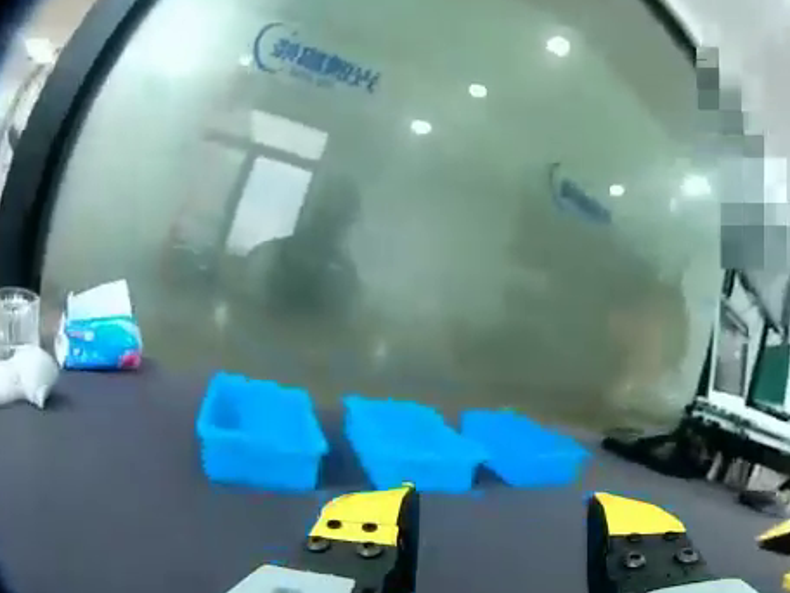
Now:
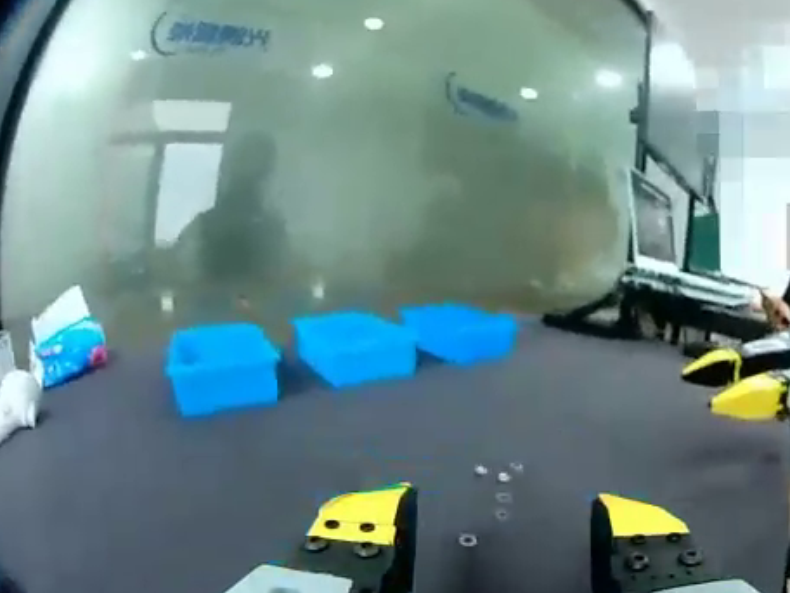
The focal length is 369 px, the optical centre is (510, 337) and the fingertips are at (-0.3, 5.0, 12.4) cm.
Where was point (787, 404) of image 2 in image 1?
out of view
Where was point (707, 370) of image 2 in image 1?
[782, 538]
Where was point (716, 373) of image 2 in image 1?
[789, 541]
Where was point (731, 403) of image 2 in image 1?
out of view
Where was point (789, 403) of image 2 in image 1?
out of view
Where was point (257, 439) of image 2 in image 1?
[282, 535]
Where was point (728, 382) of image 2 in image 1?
out of view
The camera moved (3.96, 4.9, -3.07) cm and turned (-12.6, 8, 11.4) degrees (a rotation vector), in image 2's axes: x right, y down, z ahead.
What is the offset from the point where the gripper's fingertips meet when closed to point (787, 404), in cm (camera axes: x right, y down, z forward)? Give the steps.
Match in image 1: out of view, so can't triangulate
Estimated depth ~ 21.2 cm
Right of the camera ~ 20.4 cm
Down from the camera ~ 5.0 cm
From the fingertips = (right, down, depth) - fingertips = (20.4, 5.0, 21.2) - (-0.3, 5.0, 12.4) = (20.7, 0.0, 8.8) cm
Would the fingertips close on that exact spot? no
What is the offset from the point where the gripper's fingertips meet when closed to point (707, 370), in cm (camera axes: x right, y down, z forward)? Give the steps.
Match in image 1: (782, 538)
Lens distortion: too large to triangulate
Estimated depth ~ 28.1 cm
Right of the camera ~ 16.8 cm
Down from the camera ~ 2.8 cm
From the fingertips = (right, down, depth) - fingertips = (16.8, 2.8, 28.1) - (-0.3, 5.0, 12.4) = (17.1, -2.2, 15.7) cm
Would the fingertips close on that exact spot? no
